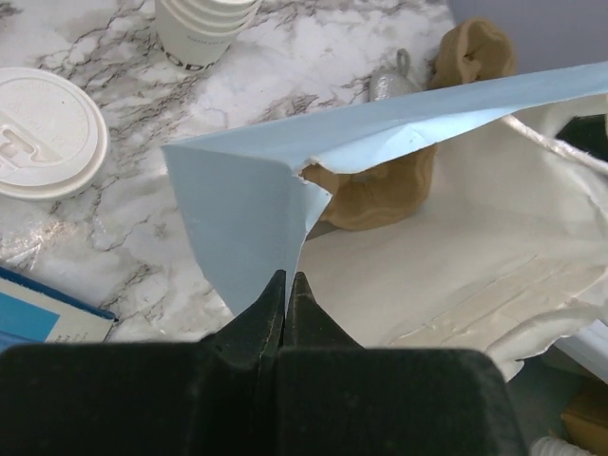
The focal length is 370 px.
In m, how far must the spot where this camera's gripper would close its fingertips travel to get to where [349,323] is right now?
0.125

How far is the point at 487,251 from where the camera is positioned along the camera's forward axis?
25.9 centimetres

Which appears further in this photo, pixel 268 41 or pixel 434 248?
pixel 268 41

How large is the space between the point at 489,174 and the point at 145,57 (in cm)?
35.1

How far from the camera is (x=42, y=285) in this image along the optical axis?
1.043ft

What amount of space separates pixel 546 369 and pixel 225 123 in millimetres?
652

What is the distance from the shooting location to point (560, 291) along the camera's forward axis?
0.221 metres

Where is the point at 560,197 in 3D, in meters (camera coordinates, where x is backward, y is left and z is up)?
(-0.229, -0.158, 0.022)

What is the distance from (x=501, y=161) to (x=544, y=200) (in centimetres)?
3.7

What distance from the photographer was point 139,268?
37.1 cm

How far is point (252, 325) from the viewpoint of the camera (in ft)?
0.296

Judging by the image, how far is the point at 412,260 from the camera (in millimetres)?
278

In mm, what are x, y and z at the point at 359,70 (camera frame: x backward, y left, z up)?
(-503, -72, 220)

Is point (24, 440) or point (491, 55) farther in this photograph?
point (491, 55)

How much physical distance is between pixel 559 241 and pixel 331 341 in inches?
8.65

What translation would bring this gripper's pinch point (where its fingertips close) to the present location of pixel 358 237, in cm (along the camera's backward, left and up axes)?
(-16.7, -5.0, 1.5)

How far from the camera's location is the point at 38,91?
0.244 m

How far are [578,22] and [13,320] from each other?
0.734 m

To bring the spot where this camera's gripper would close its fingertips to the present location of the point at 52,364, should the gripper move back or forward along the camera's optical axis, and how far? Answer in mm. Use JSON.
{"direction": "back", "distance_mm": 116}

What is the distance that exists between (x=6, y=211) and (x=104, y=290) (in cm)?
10.7

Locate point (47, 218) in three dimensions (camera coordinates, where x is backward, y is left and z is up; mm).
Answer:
(-339, 238, 13)

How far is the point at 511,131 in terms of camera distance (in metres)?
0.240

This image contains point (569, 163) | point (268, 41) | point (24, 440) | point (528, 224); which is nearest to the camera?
point (24, 440)

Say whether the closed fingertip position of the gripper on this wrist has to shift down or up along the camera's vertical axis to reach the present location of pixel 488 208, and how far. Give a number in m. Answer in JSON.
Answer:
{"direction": "up", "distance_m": 0.036}

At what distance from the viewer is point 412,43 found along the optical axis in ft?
1.798

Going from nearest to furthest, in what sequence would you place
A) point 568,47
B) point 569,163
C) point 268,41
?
1. point 569,163
2. point 268,41
3. point 568,47

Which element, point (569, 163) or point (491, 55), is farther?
point (491, 55)
